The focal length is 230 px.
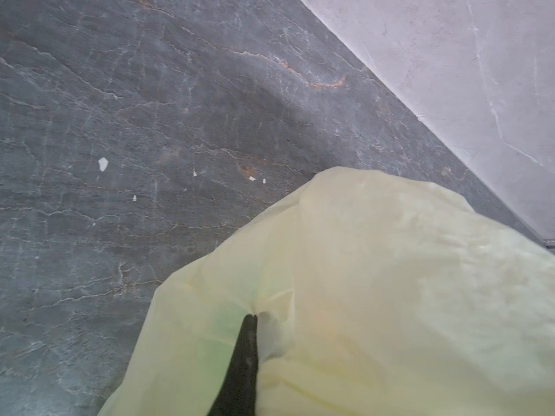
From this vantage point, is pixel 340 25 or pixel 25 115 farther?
pixel 340 25

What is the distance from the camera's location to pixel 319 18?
1.137ft

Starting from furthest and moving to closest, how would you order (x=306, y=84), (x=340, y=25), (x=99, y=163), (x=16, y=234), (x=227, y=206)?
1. (x=340, y=25)
2. (x=306, y=84)
3. (x=227, y=206)
4. (x=99, y=163)
5. (x=16, y=234)

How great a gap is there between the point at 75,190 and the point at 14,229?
4.0cm

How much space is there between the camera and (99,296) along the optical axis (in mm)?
160

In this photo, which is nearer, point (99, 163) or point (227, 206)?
point (99, 163)

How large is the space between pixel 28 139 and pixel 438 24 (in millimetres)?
485

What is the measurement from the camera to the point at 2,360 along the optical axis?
13.1 centimetres

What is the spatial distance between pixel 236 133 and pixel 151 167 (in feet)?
0.297

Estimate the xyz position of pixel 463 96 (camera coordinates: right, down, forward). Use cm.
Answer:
(31.4, -17.7, 41.5)

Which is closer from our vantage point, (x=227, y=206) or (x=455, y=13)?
(x=227, y=206)

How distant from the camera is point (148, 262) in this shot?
17.9 cm

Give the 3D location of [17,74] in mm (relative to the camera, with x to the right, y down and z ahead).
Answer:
(-192, -92, 153)

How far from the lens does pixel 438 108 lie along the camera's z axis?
44.5cm

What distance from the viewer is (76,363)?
0.148 meters

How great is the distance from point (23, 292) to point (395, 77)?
0.523m

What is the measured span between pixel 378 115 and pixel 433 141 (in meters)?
0.149

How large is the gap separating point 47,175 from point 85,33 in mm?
120

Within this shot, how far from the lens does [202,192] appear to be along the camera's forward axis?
211mm

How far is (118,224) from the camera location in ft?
0.566

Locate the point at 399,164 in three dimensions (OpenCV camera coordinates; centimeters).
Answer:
(18.9, -6.5, 38.0)

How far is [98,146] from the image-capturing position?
0.173 m

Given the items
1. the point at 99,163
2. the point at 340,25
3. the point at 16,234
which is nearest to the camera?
the point at 16,234
